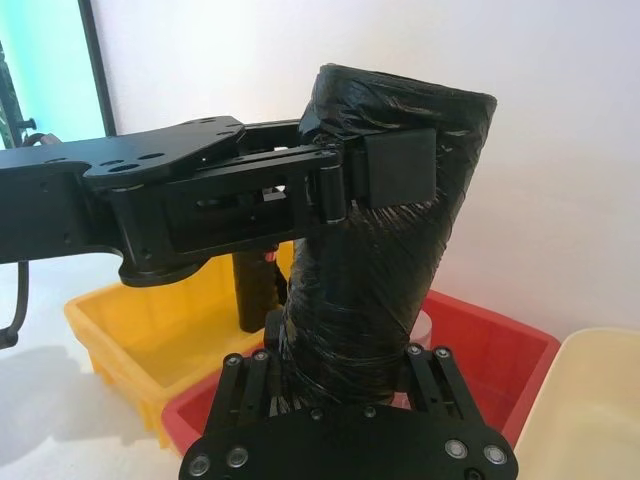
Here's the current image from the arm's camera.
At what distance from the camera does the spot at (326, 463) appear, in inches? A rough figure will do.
Roughly 4 inches
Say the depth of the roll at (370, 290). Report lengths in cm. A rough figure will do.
Roughly 12 centimetres
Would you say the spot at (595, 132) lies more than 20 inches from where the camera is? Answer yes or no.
No
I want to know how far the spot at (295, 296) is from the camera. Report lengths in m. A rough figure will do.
Roughly 0.14 metres
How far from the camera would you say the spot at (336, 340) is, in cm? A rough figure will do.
Roughly 13 centimetres
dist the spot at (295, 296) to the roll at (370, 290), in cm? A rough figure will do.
Roughly 3 centimetres
